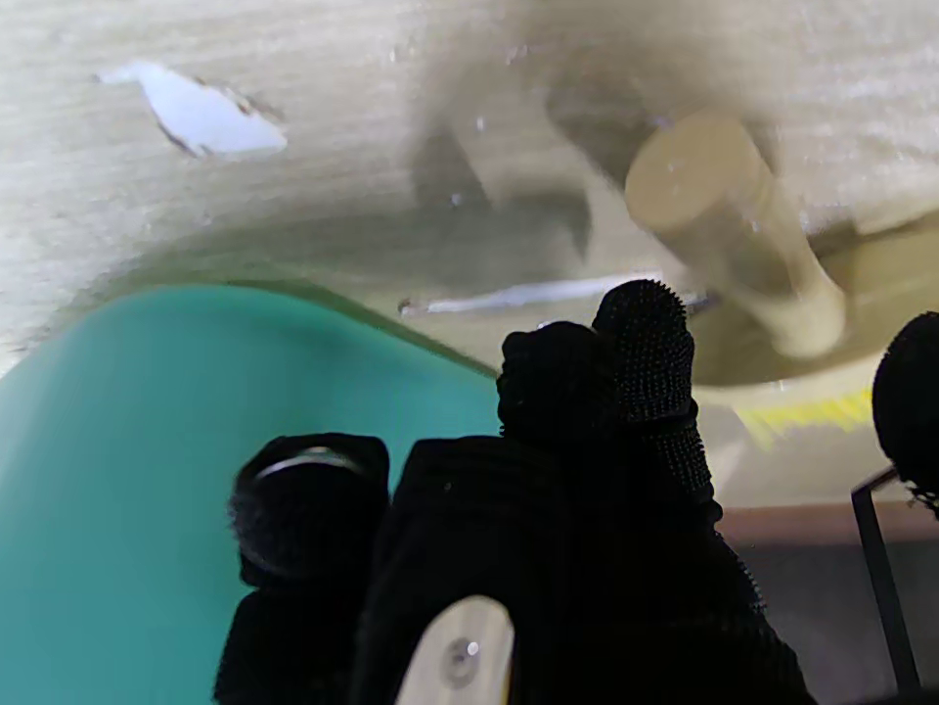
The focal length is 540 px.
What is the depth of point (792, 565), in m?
0.441
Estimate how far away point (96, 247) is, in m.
0.121
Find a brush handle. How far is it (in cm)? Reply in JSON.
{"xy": [704, 199], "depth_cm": 7.9}
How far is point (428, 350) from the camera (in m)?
0.172
